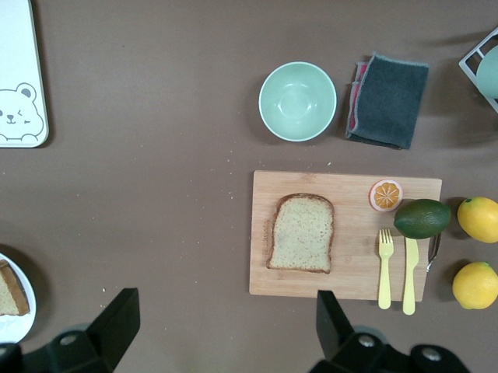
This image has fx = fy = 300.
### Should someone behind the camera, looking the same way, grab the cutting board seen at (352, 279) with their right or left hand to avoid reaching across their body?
right

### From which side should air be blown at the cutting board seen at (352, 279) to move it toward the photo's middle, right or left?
right

